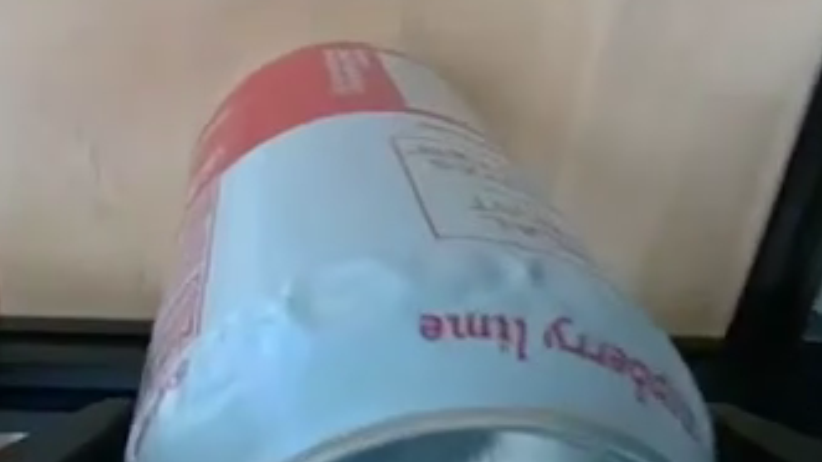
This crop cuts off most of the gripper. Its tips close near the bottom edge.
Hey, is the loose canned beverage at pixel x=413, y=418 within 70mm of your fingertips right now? Yes.
